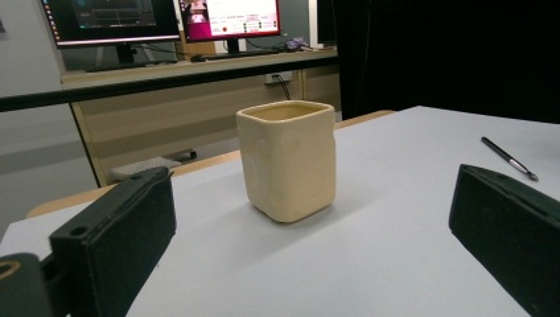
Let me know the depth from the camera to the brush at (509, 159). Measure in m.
0.380m.
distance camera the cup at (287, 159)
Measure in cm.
25.7cm.
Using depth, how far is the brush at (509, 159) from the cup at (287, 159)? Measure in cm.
32.5cm.
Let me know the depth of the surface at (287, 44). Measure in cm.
182.0cm.
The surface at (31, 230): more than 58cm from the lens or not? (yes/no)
No.
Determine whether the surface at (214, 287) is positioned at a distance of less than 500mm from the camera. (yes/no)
Yes.
